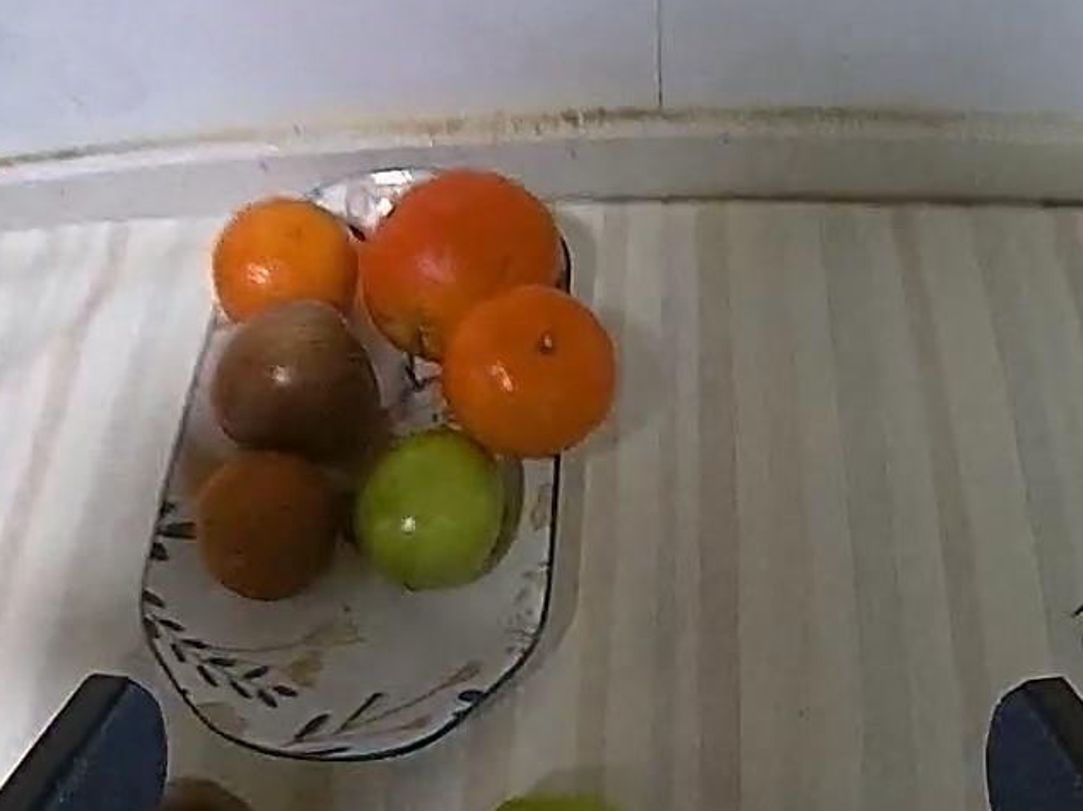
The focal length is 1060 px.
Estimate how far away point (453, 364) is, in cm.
37.1
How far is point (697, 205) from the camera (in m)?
0.50
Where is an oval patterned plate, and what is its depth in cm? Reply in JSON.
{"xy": [349, 683], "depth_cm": 36.9}
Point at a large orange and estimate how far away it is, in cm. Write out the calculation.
Pixel: (460, 256)
Edge pixels: (363, 304), (544, 205)
Apparent size = sqrt((544 - 363)^2 + (304 - 205)^2) = 206 px
Real size ≈ 8.1 cm
Distance from the camera = focal length * real size / apparent size = 1060 * 8.1 / 206 = 41.7 cm
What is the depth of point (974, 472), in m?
0.41
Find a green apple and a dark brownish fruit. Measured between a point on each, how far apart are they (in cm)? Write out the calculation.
Green apple: at (429, 511), depth ≈ 35.8 cm
Dark brownish fruit: at (267, 525), depth ≈ 35.8 cm
Difference across the image ≈ 5.8 cm
Depth difference = 35.8 - 35.8 = 0.0 cm
Total distance = sqrt(difference across the image^2 + depth difference^2) = sqrt(5.8^2 + 0.0^2) = 5.8 cm
